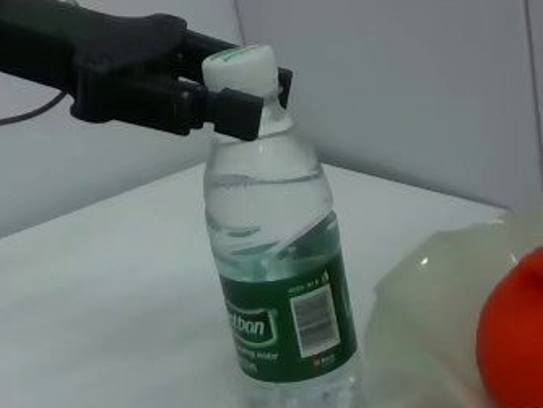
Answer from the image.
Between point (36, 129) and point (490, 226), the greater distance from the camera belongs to point (36, 129).
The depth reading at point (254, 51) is 16.8 inches.
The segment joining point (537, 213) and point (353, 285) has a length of 5.4 inches.
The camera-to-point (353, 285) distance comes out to 24.6 inches.
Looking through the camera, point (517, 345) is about 16.9 inches away.
